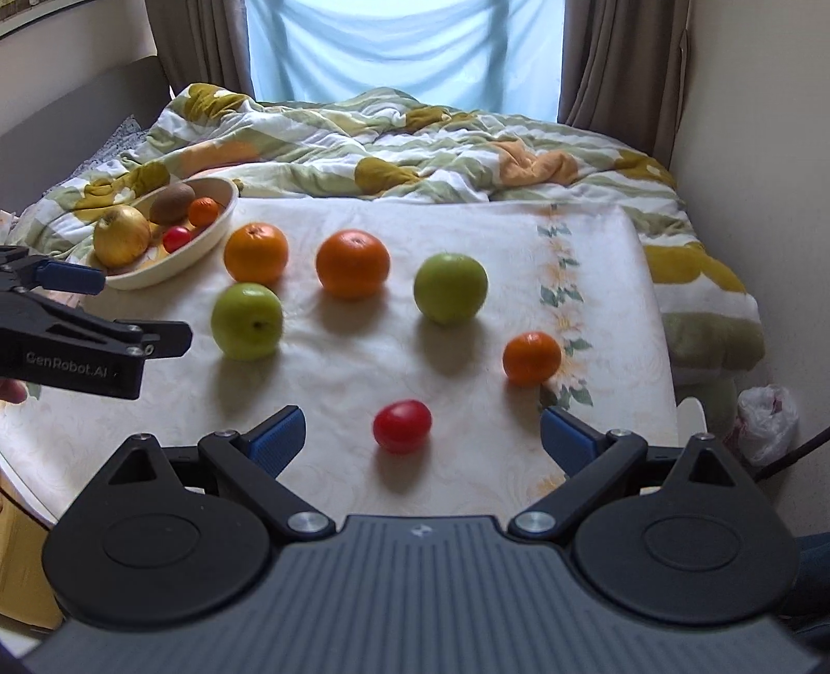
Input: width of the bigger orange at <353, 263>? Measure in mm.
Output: Approximately 57 millimeters.
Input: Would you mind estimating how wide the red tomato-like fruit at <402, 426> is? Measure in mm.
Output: Close to 33 millimeters.
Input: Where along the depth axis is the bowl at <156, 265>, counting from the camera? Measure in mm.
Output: Looks like 286 millimeters.
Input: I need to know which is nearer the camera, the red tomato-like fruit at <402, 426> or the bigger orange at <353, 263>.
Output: The red tomato-like fruit is nearer the lens.
